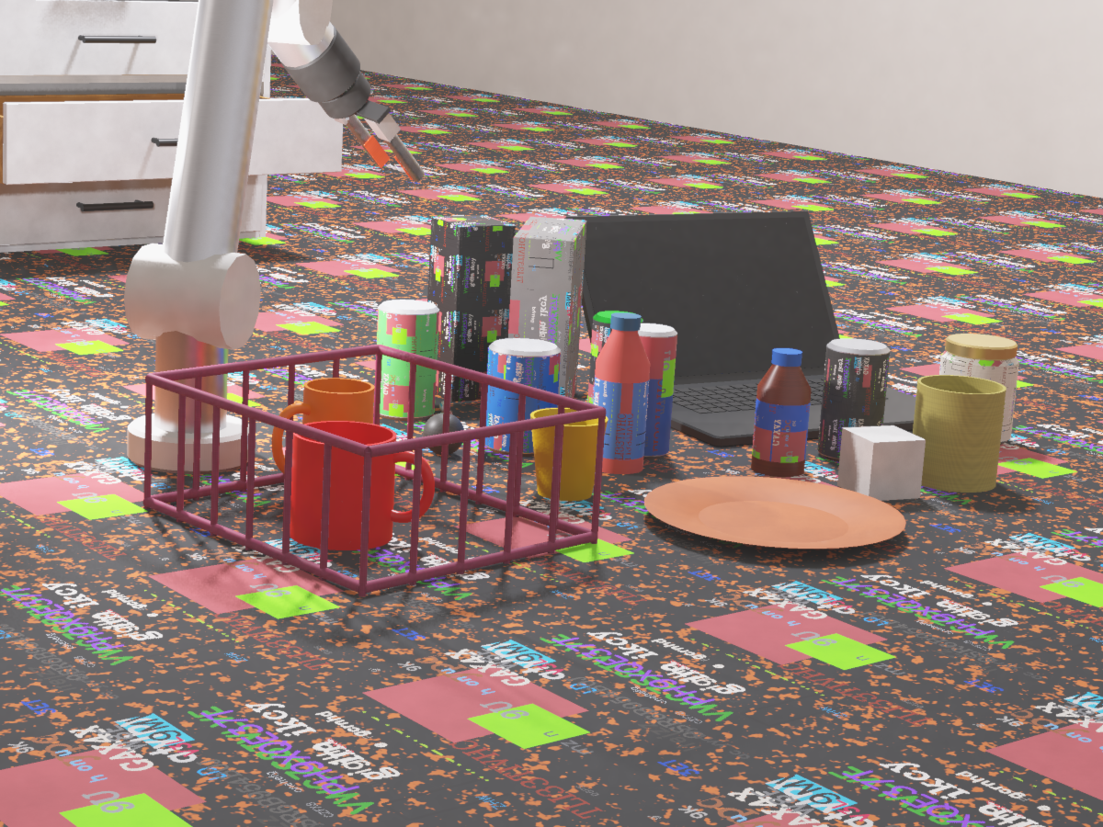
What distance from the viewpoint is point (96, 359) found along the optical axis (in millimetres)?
2607

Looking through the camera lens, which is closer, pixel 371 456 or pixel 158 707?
pixel 158 707

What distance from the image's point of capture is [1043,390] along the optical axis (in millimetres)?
2747

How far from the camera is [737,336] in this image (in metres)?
2.663

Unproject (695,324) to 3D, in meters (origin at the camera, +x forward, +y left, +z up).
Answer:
(2.640, -0.171, 0.105)

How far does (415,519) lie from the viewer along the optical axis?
1825mm

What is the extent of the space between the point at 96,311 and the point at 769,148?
2702mm

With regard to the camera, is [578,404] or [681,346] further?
[681,346]

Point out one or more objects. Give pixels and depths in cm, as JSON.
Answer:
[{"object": "box", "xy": [550, 288], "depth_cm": 240.2}, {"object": "plate", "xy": [775, 512], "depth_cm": 211.0}]

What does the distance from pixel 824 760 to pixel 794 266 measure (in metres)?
1.298

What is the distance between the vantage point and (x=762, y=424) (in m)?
2.255

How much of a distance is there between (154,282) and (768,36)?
11.627 ft

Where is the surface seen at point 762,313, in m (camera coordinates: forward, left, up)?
(2.691, -0.255, 0.121)

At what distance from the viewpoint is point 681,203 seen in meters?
4.248

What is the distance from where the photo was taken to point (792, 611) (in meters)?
1.829

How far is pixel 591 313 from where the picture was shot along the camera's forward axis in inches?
101.44

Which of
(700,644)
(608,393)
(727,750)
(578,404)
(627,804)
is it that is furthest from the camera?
(608,393)

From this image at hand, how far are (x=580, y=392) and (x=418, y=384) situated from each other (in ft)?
0.863
